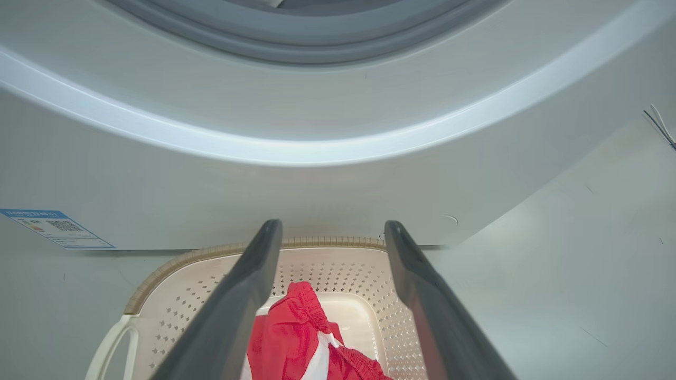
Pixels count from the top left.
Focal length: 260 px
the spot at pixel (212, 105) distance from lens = 15.6 centimeters.
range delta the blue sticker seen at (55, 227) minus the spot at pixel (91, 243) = -3.6 centimeters.
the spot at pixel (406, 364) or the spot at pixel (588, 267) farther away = The spot at pixel (588, 267).
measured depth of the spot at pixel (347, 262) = 26.6 centimeters.
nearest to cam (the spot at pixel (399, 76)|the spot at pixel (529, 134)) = The spot at pixel (399, 76).
